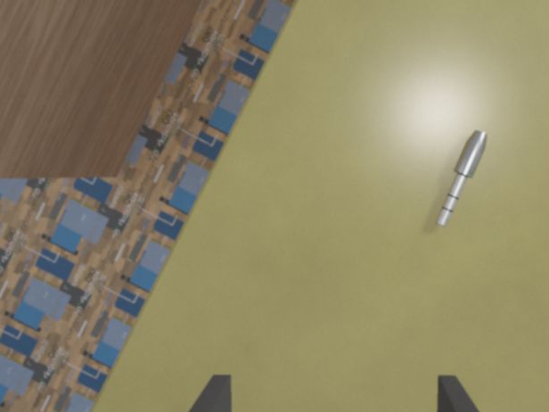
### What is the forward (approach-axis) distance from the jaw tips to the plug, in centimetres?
11.1 cm.

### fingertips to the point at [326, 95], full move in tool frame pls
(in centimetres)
0.4 cm to the left, 11.4 cm up and 12.4 cm forward.

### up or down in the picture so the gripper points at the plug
Up.

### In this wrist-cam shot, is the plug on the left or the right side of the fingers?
Right.

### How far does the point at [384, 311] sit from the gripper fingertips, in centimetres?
12.3 cm.

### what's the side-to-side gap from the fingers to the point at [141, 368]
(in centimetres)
11.0 cm to the left.

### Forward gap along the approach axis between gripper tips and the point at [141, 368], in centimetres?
12.0 cm.

